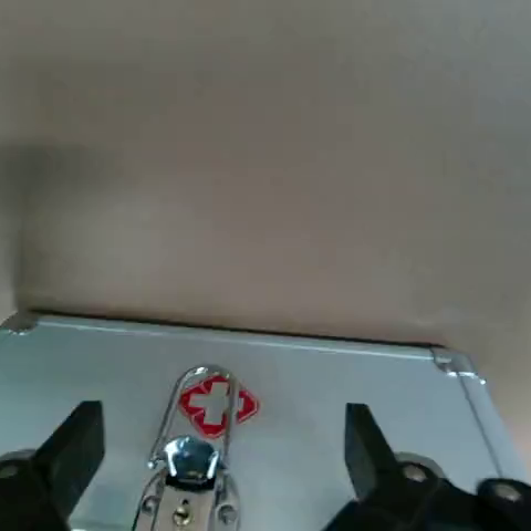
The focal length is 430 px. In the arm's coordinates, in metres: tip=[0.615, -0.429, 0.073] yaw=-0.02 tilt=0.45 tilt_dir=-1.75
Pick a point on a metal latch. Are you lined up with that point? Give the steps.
Metal latch: at (193, 495)
Going straight down, the gripper lands at: (227, 410)
Offset right in the picture ≈ -0.008 m
Offset up in the picture ≈ -0.008 m
Picture right, in the arm's axes = (cos(yaw), sin(yaw)) = (cos(-0.02), sin(-0.02)) = (1.000, -0.020)
Picture up, in the arm's axes = (-sin(yaw), cos(yaw)) = (0.020, 1.000)
Move = offset right · picture right + offset up · picture up = -0.008 · (1.000, -0.020) + (-0.008) · (0.020, 1.000) = (-0.008, -0.008) m
New position = tip + move = (0.615, -0.429) + (-0.008, -0.008) = (0.607, -0.437) m
Distance to move = √((-0.008)² + (-0.008)²) = 0.011 m
Lined up (within 0.02 m)? 0.011 < 0.02, so yes
